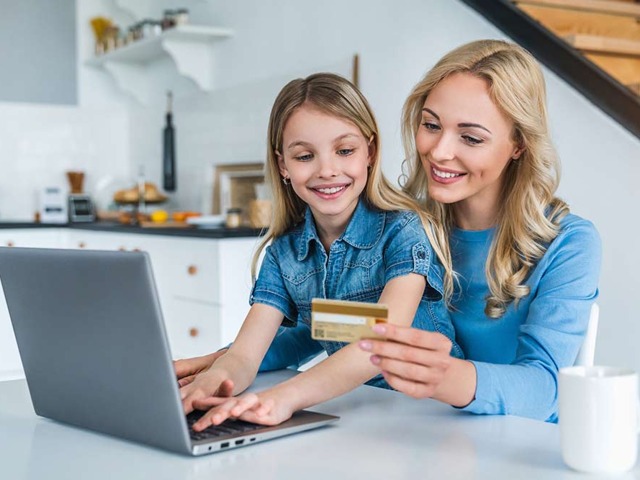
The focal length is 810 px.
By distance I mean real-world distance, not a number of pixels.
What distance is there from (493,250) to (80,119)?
3.92 metres

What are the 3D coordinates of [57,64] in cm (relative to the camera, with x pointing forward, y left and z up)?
(478, 156, 104)

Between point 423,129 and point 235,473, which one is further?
point 423,129

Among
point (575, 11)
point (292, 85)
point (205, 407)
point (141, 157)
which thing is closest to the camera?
point (205, 407)

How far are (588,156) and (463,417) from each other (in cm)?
135

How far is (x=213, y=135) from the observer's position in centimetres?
394

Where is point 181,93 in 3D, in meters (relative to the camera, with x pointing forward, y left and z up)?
(4.23, 0.73, 0.77)

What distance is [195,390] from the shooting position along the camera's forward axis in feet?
3.41

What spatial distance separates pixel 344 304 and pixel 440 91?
648mm

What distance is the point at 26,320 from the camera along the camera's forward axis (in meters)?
0.99

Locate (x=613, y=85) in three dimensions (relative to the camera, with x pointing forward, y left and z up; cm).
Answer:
(208, -76, 40)

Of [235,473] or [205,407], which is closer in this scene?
[235,473]

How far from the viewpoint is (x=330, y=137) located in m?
1.34

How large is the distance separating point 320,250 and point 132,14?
3.49 m

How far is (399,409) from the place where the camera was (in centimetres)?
104

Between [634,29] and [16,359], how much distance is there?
3.11 metres

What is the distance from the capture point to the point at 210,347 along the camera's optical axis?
301 cm

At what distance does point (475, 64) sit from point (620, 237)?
96cm

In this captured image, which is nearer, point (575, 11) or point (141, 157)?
point (575, 11)

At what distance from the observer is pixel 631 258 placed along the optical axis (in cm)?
207

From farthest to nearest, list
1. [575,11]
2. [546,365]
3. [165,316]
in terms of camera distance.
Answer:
[165,316] → [575,11] → [546,365]

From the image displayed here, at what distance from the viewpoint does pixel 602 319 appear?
2165 millimetres

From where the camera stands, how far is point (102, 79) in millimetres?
4806
